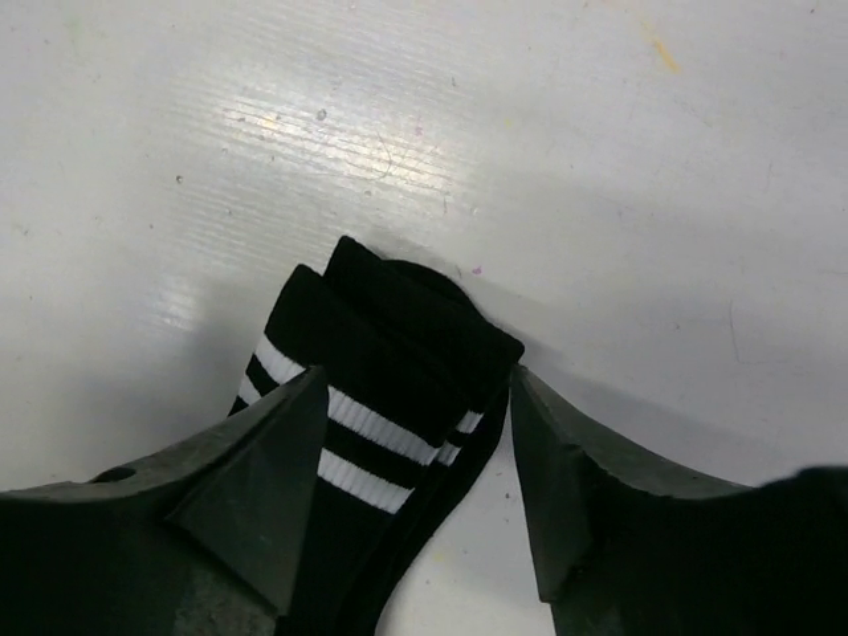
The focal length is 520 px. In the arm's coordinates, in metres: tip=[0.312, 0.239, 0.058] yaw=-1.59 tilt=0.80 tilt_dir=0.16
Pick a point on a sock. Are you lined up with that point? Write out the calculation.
Sock: at (392, 411)
Going straight down, the gripper lands at: (433, 363)
Error right in the image ≈ -0.013 m
Error up in the image ≈ -0.015 m
Image right, in the arm's axes = (cos(yaw), sin(yaw)) = (cos(-1.59), sin(-1.59)) = (-0.019, -1.000)
Image up, in the arm's axes = (-sin(yaw), cos(yaw)) = (1.000, -0.019)
Move = error right × image right + error up × image up = -0.013 × (-0.019, -1.000) + (-0.015) × (1.000, -0.019) = (-0.015, 0.013) m
New position = tip + move = (0.312, 0.239) + (-0.015, 0.013) = (0.297, 0.252) m
Length of the move = √((-0.015)² + 0.013²) = 0.01985 m
Lined up (within 0.02 m)? 0.01985 < 0.02, so yes
